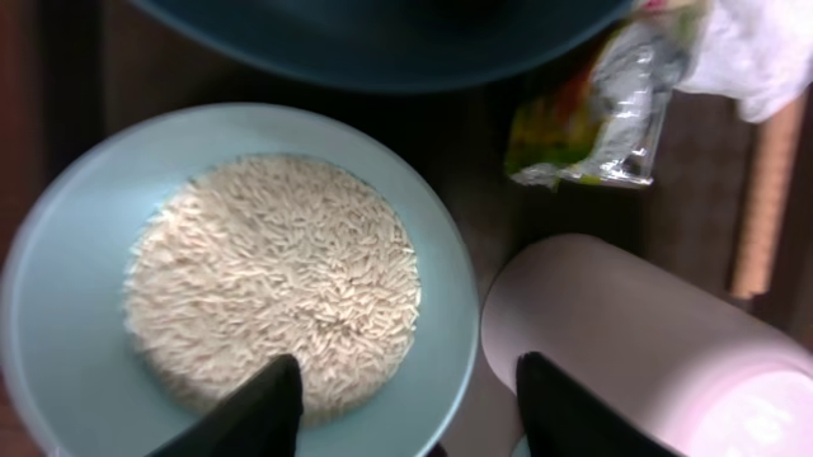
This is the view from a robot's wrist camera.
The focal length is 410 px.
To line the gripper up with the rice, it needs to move 4.5 cm left.
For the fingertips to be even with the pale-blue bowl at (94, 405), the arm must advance 1.2 cm.
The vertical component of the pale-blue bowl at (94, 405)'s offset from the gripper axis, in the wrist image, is 2.5 cm down.
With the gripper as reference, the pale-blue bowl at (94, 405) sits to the left.
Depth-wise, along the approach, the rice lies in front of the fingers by 4.7 cm.
